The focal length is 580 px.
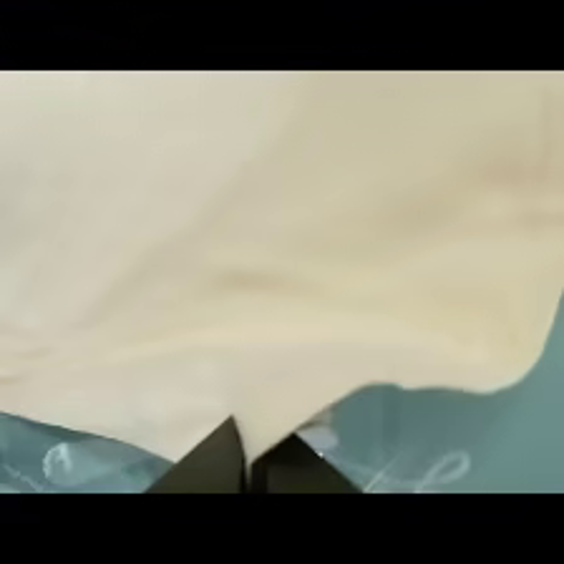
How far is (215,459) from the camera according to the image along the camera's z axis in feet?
0.487

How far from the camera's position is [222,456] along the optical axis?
0.151 m

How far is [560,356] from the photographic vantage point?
20.7cm
